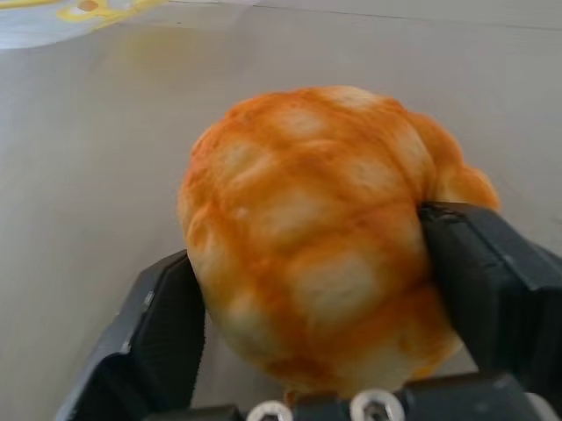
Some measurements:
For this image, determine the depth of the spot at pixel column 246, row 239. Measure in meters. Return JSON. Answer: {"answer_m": 0.073}
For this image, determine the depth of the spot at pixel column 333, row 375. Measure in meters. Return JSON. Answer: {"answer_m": 0.076}
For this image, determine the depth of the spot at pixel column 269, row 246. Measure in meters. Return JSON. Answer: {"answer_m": 0.071}
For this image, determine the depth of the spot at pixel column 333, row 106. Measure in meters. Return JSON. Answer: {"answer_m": 0.089}
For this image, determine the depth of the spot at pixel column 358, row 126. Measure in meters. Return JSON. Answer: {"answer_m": 0.084}
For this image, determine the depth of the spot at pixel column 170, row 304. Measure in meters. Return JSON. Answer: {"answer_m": 0.078}
